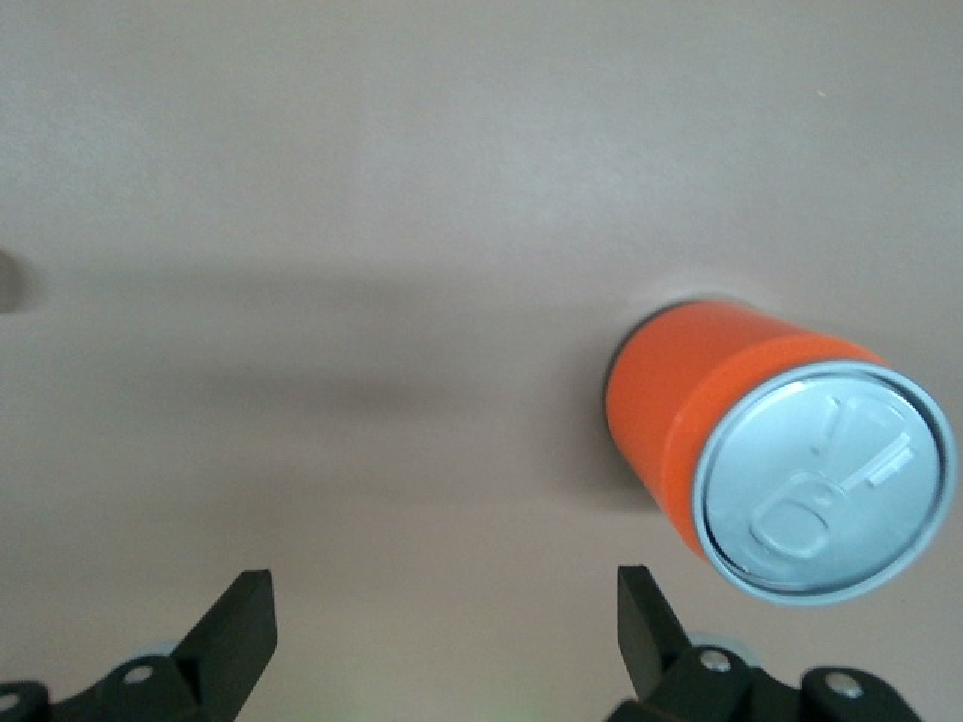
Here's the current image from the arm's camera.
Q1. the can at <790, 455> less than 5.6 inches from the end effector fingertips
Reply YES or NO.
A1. NO

